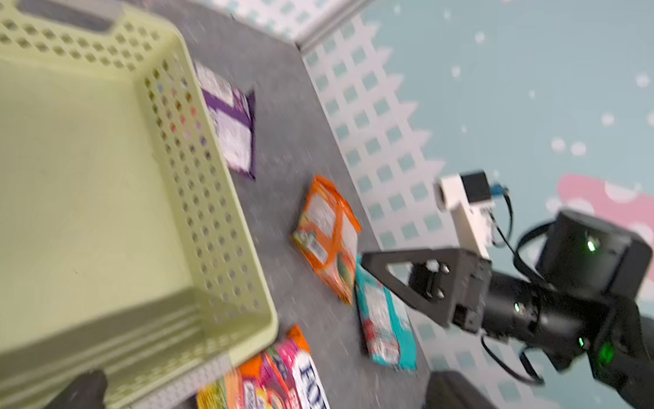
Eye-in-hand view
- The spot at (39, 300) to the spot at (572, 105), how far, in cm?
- roughly 77.3 centimetres
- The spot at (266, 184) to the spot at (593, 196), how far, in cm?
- roughly 52.0 centimetres
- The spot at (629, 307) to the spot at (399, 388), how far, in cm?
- roughly 35.2 centimetres
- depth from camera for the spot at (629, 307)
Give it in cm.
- roughly 37.2 centimetres
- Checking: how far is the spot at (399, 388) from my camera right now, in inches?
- roughly 25.2 inches
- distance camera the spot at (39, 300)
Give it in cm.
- roughly 25.1 centimetres
